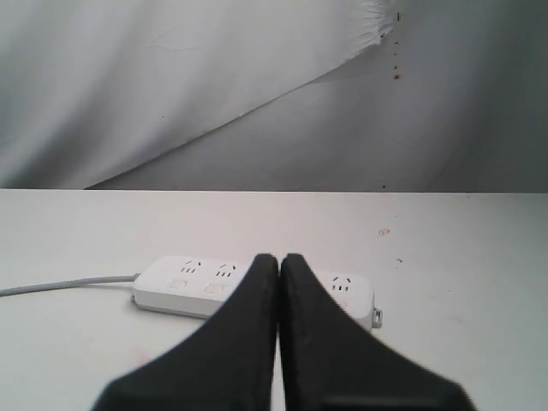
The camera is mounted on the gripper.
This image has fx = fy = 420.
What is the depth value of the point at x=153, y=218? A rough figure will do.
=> approx. 0.65 metres
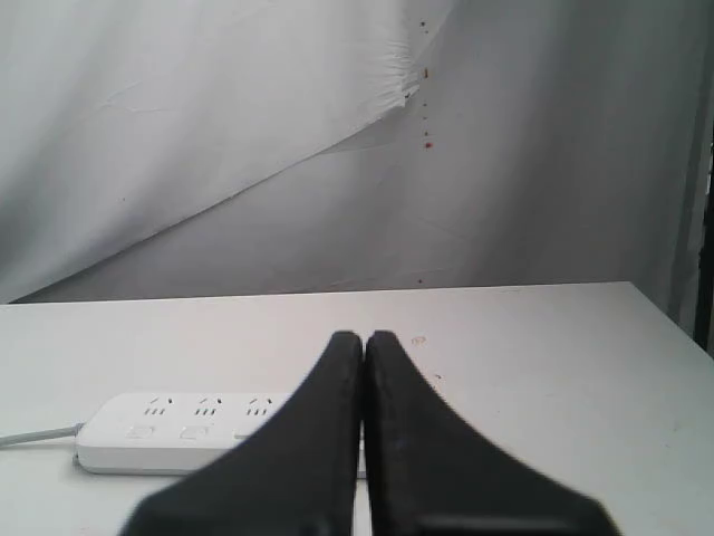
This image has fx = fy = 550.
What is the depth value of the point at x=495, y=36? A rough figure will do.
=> approx. 0.82 metres
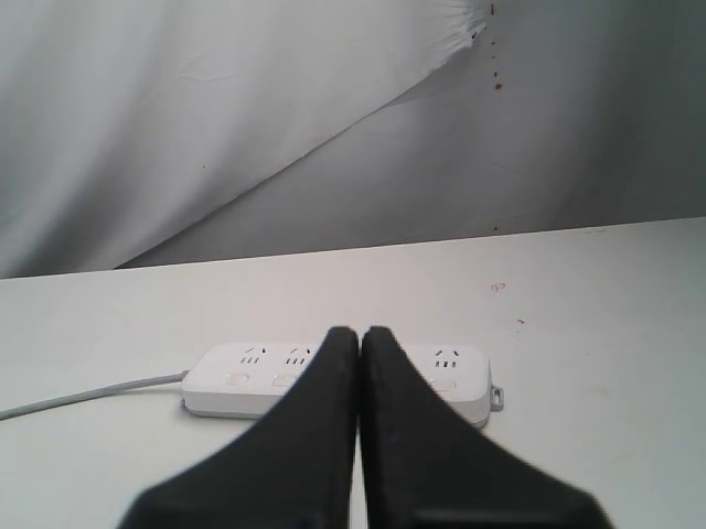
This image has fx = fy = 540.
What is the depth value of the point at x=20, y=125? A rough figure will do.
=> approx. 0.95 metres
